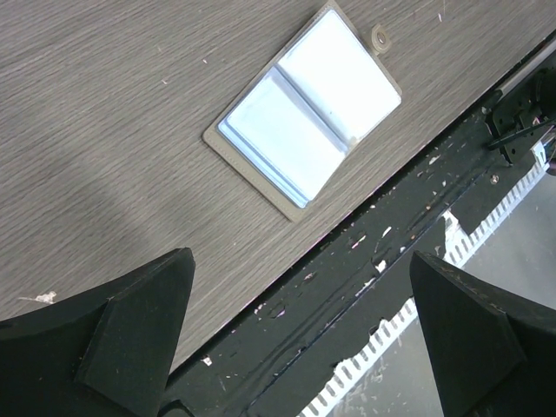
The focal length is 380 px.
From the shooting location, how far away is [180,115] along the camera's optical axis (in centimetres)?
28.1

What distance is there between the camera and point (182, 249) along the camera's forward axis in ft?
0.47

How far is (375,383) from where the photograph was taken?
0.36 metres

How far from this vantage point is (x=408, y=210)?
367 mm

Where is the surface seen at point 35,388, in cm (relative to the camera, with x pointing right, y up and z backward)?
(-4.1, -3.0, -6.6)

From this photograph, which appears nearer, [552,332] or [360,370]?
[552,332]

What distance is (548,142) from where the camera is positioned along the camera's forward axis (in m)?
0.45

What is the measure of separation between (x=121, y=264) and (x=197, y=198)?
7.0 cm

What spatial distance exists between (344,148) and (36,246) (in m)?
0.24

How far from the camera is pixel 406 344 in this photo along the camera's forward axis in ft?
1.22

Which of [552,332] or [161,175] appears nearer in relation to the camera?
[552,332]

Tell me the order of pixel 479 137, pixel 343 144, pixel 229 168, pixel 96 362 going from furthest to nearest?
pixel 479 137
pixel 343 144
pixel 229 168
pixel 96 362

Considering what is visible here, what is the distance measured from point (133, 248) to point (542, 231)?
18.58 inches

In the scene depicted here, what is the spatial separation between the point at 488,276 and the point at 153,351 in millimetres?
413

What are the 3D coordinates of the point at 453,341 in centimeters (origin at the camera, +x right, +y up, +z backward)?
(5.0, -3.8, -10.2)

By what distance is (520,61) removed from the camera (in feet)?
1.39

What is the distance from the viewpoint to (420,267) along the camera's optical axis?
13.2 centimetres

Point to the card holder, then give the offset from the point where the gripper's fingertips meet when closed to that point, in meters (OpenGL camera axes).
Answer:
(304, 112), offset (0.013, 0.097, -0.157)
